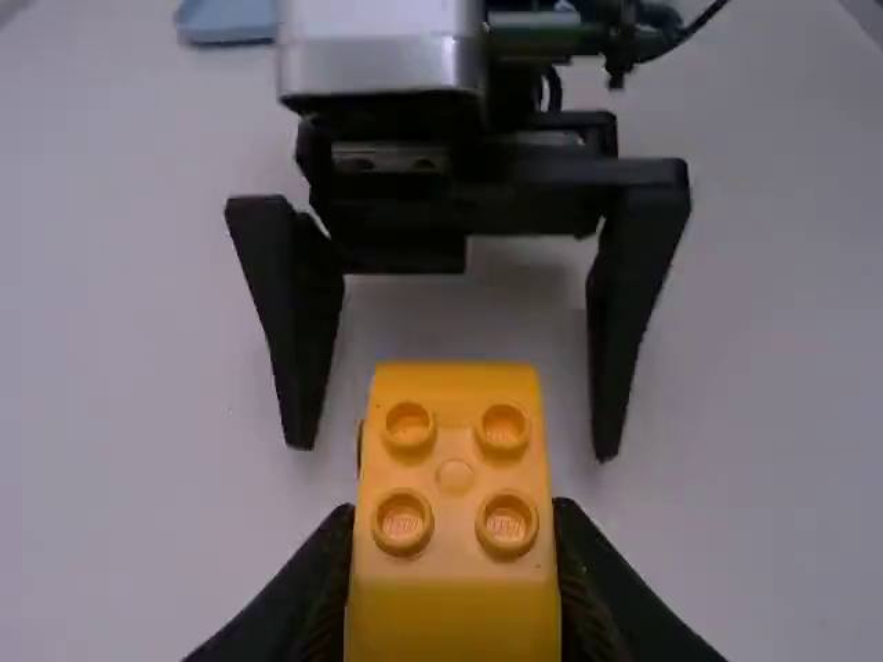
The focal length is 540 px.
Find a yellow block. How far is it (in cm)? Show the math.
Pixel: (455, 607)
Endpoints: (355, 511), (552, 511)
Apparent span = 552 - 355 = 197 px
True span ≈ 3.1 cm
Distance = focal length * true span / apparent span = 540 * 3.1 / 197 = 8.5 cm
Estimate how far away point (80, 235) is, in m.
0.282
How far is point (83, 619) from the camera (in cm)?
16.8
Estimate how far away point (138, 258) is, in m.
0.268
